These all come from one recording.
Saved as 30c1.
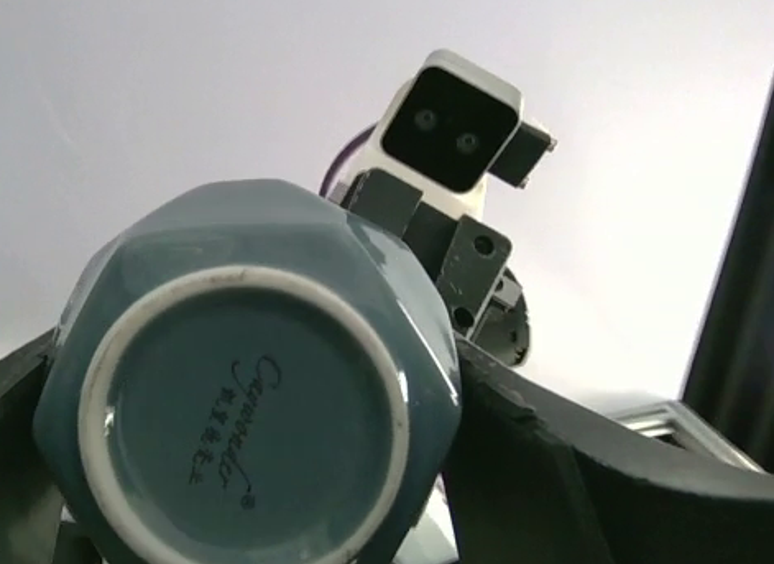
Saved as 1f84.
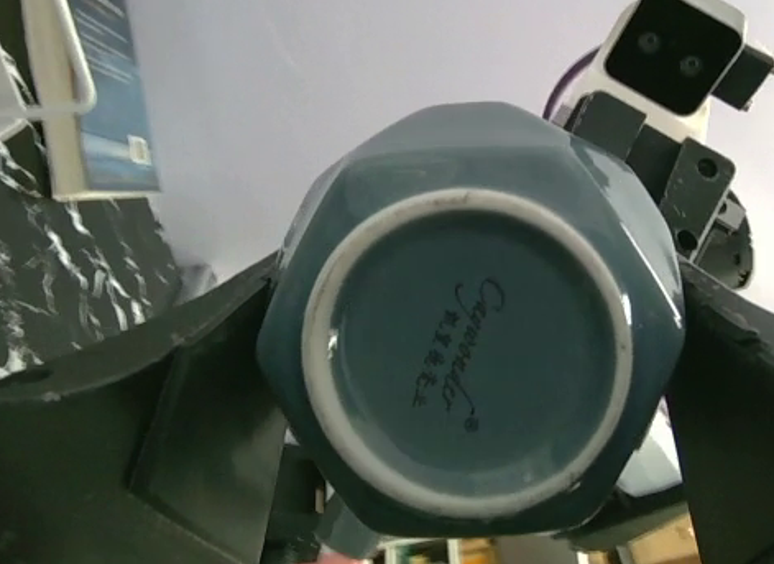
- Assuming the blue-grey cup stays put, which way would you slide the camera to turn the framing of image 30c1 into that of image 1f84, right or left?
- Left.
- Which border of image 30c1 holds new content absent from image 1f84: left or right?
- Right.
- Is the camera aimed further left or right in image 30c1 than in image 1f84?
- Right.
